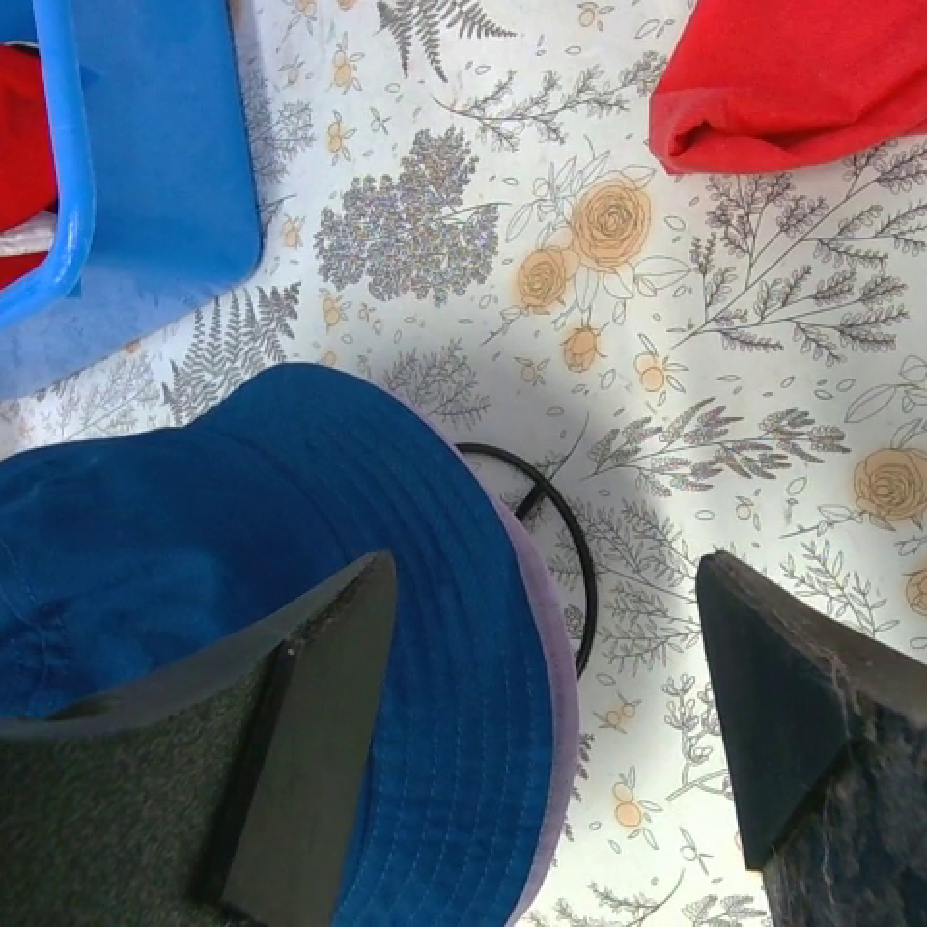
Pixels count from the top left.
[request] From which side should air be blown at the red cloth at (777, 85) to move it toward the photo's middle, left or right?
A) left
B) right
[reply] B
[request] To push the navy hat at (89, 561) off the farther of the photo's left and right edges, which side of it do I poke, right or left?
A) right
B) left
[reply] B
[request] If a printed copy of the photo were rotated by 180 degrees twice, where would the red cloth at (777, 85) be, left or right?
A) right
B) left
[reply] A
